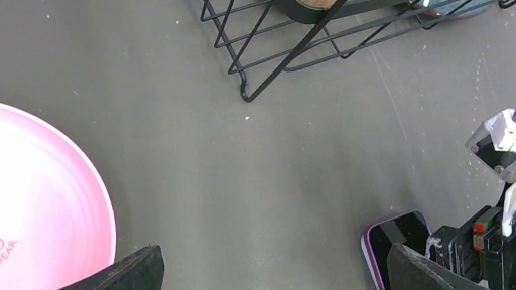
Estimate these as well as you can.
1. How far laterally do the gripper fingers have to travel to be aligned with the pink plate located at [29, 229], in mm?
Probably 177 millimeters to the left.
2. How far must I push the gripper forward so the fingertips line up with the pink plate, in mm?
About 86 millimeters, forward only.
